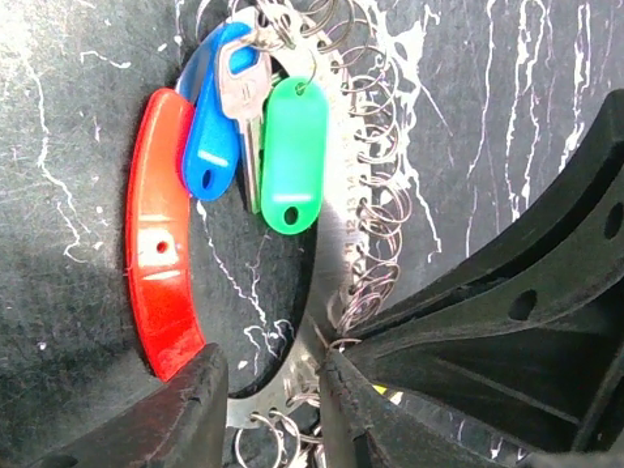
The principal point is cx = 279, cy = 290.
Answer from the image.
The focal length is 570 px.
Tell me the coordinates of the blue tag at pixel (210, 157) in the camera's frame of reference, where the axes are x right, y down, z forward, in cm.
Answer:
(-1.9, -3.7, 15.6)
